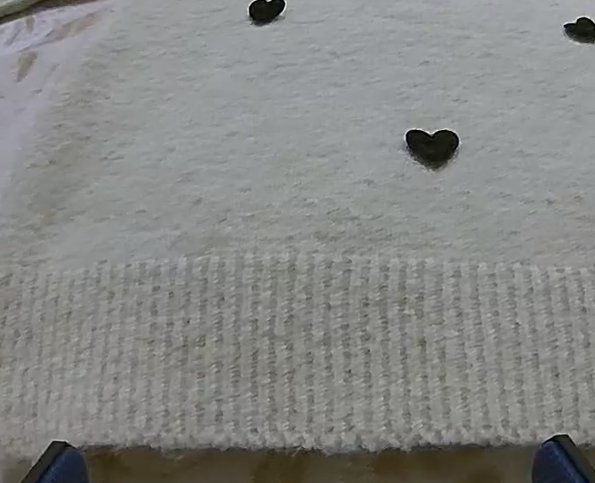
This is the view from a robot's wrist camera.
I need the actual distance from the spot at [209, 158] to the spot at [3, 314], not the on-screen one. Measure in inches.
4.0
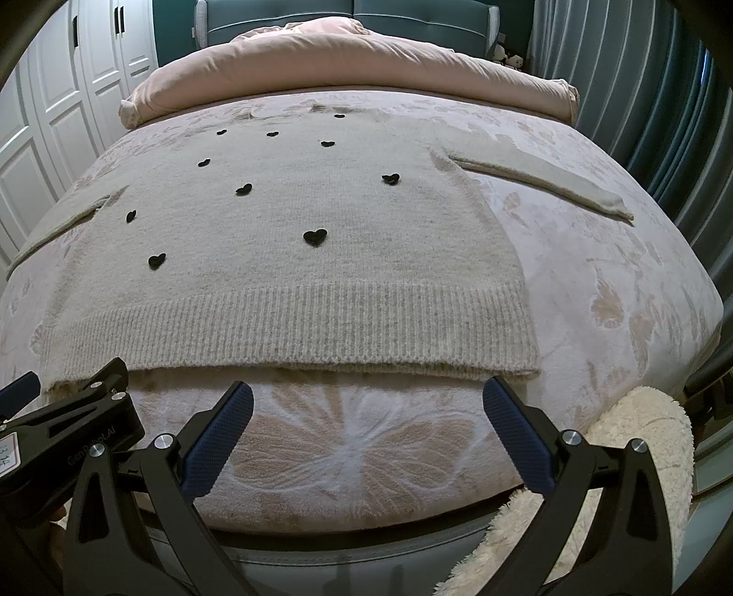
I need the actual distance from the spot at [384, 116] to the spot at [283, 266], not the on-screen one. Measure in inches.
16.1
